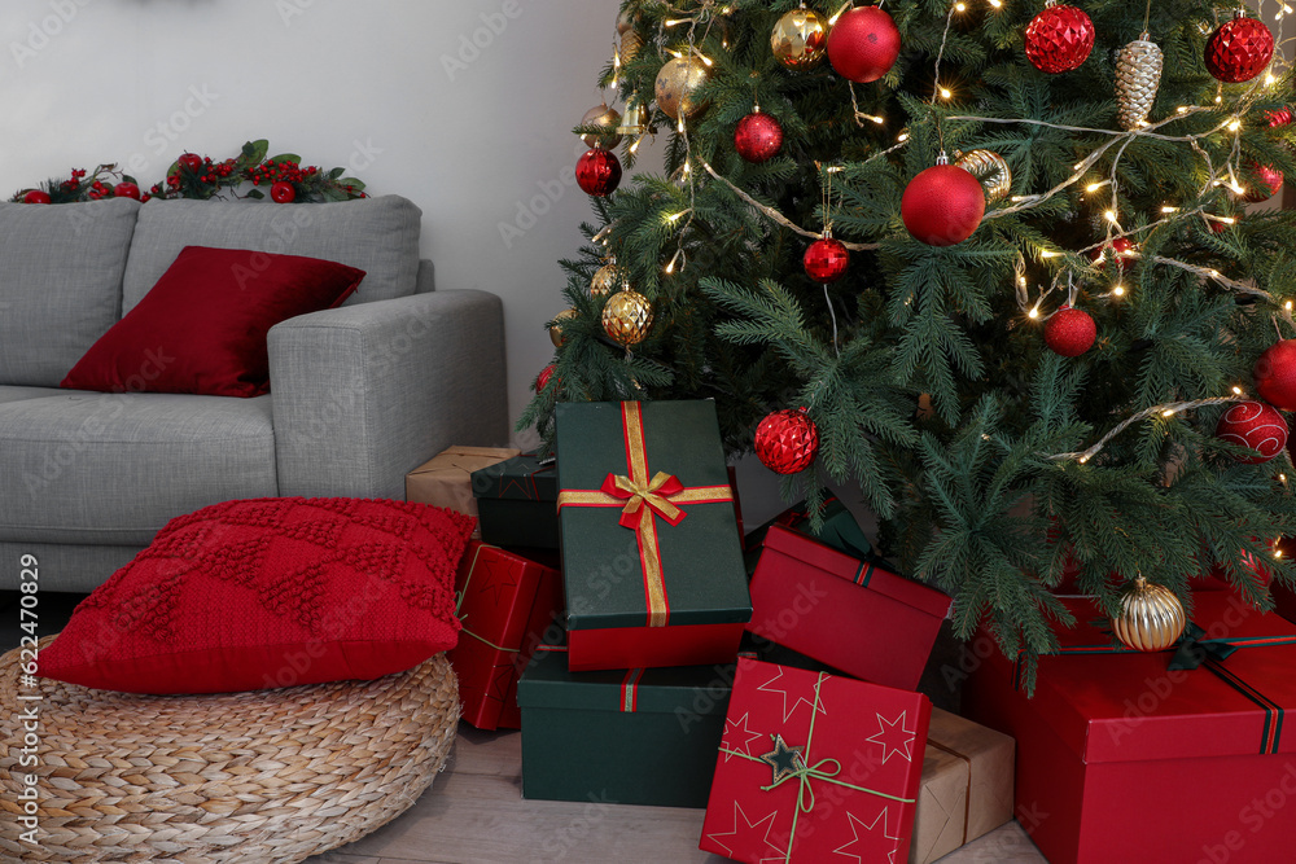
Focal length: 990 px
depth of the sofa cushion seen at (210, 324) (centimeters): 160
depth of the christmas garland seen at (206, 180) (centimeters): 202
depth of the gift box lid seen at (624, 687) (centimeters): 109
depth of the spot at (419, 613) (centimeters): 106
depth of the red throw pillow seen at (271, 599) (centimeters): 105
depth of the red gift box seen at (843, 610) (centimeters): 115
